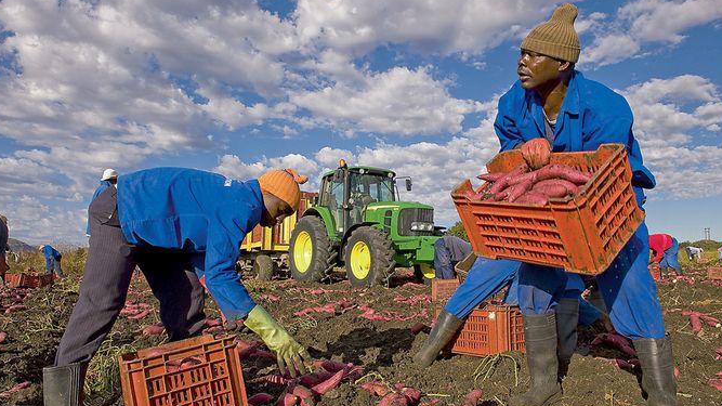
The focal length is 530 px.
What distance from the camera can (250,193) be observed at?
9.21ft

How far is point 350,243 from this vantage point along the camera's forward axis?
10008mm

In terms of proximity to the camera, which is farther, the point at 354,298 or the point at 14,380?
the point at 354,298

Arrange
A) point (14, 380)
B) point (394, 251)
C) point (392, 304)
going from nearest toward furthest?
point (14, 380), point (392, 304), point (394, 251)

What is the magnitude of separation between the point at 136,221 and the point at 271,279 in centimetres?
991

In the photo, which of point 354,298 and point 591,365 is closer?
point 591,365

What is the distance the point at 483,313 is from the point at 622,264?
50.3 inches

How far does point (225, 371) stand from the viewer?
8.01 feet

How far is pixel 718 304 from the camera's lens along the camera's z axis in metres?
6.54

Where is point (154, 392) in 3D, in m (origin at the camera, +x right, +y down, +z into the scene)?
(-0.87, 0.79, 2.23)

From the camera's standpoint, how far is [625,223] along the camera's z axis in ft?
7.88

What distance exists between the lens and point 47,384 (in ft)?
8.08

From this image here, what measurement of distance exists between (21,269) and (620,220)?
17.8 metres

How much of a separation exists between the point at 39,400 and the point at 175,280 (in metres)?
1.10

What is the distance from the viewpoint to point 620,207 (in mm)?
2360

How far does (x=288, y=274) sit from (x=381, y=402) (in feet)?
36.9

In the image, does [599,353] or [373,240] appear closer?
[599,353]

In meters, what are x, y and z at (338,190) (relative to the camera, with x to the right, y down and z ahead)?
(-0.46, -0.26, 10.81)

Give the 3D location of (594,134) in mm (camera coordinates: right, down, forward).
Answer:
(1163, -339, 2647)

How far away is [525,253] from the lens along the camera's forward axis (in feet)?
8.01

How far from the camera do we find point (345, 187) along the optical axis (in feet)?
34.3

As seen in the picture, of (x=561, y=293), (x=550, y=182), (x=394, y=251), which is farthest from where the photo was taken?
(x=394, y=251)

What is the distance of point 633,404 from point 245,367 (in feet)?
7.92
